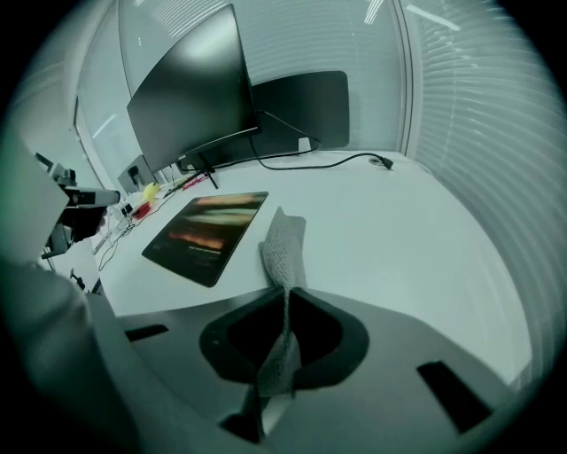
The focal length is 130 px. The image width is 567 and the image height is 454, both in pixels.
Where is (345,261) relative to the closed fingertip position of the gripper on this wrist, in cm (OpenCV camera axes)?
(7.2, -1.3, 2.7)

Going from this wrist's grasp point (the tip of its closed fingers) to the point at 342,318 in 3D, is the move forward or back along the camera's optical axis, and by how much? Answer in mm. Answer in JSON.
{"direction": "back", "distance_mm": 49}

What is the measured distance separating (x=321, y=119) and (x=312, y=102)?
58 mm

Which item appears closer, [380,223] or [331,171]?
[380,223]

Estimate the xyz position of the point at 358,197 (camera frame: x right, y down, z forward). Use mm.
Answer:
(124, -46, 209)

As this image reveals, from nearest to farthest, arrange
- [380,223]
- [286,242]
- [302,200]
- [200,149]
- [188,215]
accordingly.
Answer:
[286,242]
[380,223]
[302,200]
[188,215]
[200,149]

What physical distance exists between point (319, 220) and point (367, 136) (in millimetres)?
428

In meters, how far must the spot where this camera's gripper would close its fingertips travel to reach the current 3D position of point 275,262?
0.03

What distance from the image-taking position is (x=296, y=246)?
0.14 metres

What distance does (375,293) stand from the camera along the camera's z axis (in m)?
0.10

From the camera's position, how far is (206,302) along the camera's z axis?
12.3 cm

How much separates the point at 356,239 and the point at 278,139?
0.43 meters

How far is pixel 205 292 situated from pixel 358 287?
166mm

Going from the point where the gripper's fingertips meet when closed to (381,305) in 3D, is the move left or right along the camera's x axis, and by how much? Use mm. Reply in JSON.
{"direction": "right", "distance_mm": 92}

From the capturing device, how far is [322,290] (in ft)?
0.38

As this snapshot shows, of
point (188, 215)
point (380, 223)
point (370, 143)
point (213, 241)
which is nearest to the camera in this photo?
point (380, 223)

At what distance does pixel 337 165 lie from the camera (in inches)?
12.51

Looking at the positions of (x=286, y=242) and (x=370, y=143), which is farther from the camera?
(x=370, y=143)

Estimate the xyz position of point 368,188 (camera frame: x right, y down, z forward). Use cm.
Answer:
(15.5, -6.7, 22.4)

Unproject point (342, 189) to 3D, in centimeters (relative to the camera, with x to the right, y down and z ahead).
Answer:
(10.6, -6.5, 23.5)

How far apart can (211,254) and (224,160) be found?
49.8 cm

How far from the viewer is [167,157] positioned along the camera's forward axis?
1.265 feet

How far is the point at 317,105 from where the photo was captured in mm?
317

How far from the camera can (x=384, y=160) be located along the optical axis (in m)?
0.26

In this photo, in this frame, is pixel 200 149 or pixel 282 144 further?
pixel 282 144

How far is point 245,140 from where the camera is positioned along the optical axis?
1.473 feet
